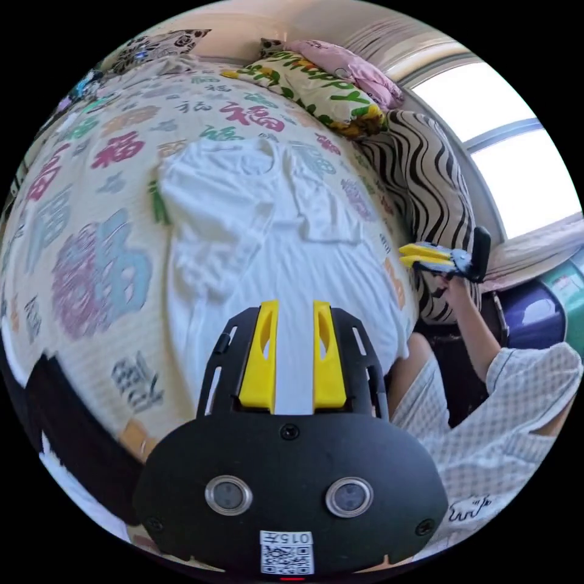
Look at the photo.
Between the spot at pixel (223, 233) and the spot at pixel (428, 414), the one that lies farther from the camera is the spot at pixel (428, 414).
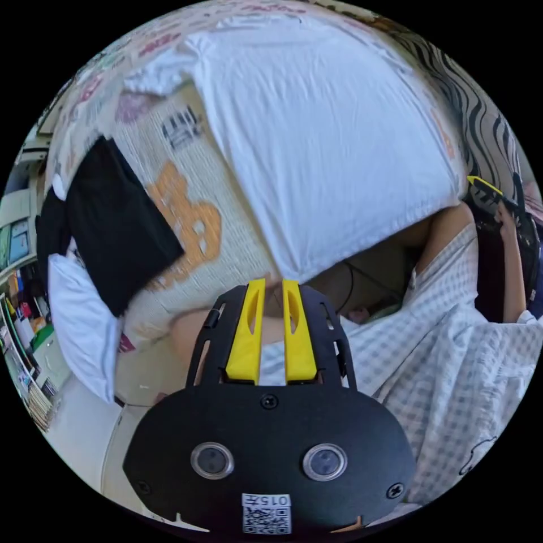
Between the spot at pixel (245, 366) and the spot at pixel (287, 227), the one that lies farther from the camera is the spot at pixel (287, 227).
